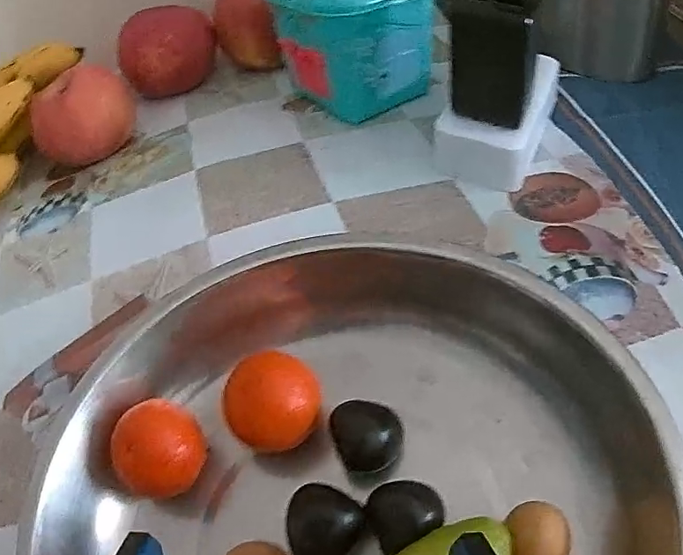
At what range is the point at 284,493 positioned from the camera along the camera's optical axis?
18.7 cm

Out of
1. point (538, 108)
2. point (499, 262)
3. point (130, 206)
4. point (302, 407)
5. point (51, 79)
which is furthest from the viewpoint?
point (51, 79)

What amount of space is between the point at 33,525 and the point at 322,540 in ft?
0.343

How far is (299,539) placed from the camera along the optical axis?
0.157 meters

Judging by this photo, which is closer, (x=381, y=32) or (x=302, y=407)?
(x=302, y=407)

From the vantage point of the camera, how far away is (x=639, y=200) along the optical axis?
0.267 m

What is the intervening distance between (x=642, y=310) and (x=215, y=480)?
0.200 meters

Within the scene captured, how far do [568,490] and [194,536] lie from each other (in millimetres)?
141

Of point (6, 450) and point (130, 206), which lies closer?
point (6, 450)

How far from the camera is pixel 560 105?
32.7 centimetres

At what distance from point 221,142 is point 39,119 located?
0.125 metres

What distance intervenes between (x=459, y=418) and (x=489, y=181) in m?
0.136

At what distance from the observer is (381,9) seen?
0.883ft

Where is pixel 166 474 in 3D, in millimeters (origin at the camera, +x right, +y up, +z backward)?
(-61, -67, -172)

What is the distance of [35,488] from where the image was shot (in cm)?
16.3

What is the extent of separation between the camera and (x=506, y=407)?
198 millimetres

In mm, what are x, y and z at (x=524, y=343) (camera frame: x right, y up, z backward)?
(71, -23, -200)

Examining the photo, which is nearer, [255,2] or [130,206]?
[130,206]

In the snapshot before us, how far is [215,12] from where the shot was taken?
1.193ft

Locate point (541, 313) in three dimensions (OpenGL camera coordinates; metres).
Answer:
(0.075, -0.011, -0.193)

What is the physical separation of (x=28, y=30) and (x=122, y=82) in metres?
0.153

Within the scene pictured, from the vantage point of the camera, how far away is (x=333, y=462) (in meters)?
0.194

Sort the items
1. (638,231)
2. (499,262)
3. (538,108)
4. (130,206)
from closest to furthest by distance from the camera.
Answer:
(499,262), (638,231), (538,108), (130,206)
